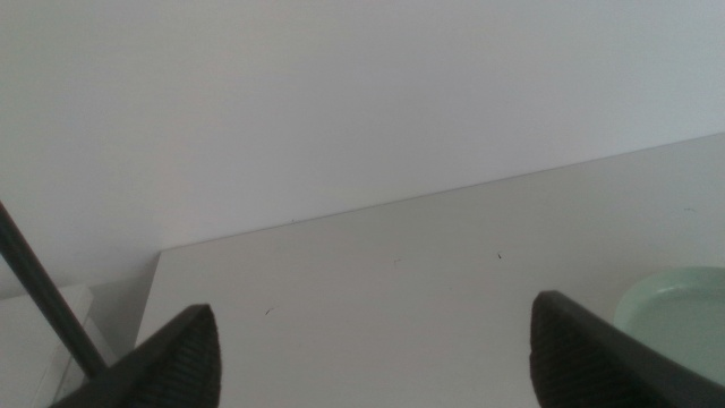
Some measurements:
[request] In gripper-forward terms, how far away is the dark rod located at 45,295 from the tips? Use cm.
[reply] 28.2
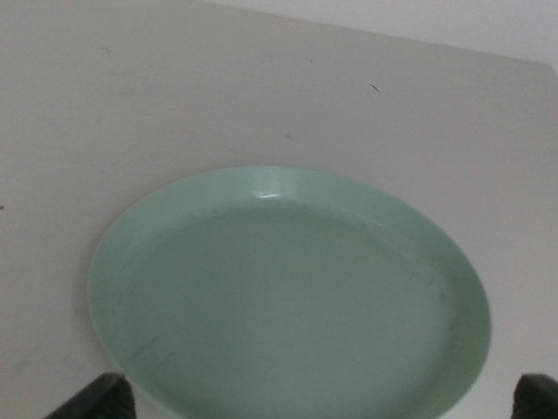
[request] In gripper-forward terms, how far away is the mint green bowl located at 287,311 from the tips? Use cm.
[reply] 18.0
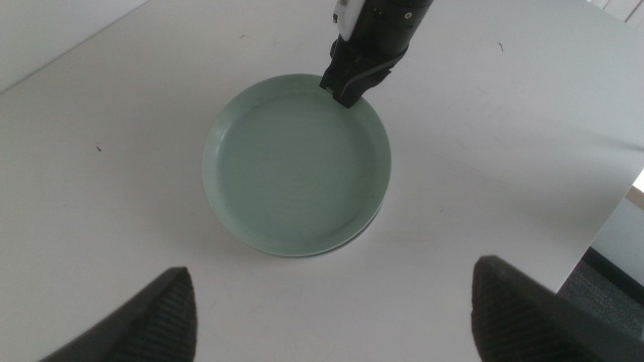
[request] In gripper-forward terms, how far away is the green bowl located at 296,165 from the tips? Use cm.
[reply] 32.6
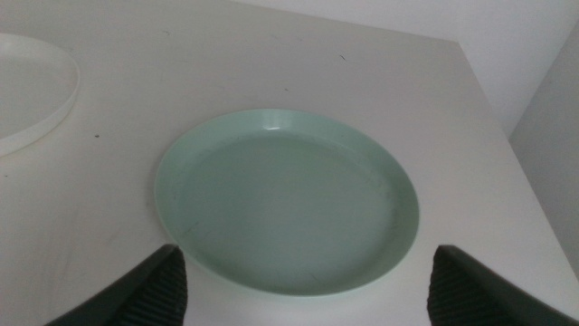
[request] In gripper-forward terms, how far away is the mint bowl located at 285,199 from the tips? Use cm.
[reply] 18.3
